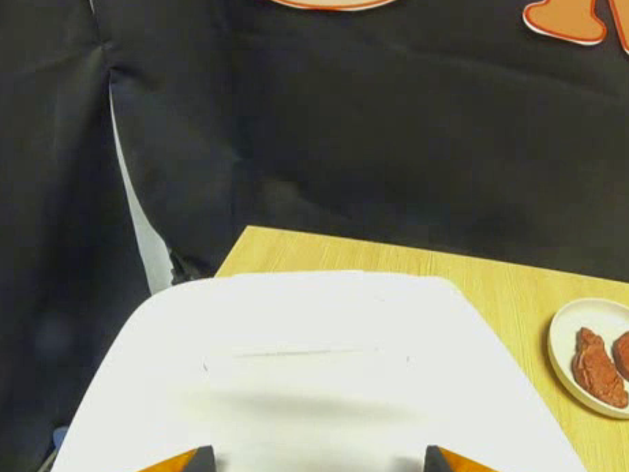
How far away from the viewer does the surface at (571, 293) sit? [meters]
0.582m
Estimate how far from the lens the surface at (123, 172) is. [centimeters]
86.8cm
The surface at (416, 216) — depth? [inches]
29.8in
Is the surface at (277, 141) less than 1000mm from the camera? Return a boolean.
True
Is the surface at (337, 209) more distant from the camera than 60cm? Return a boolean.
True
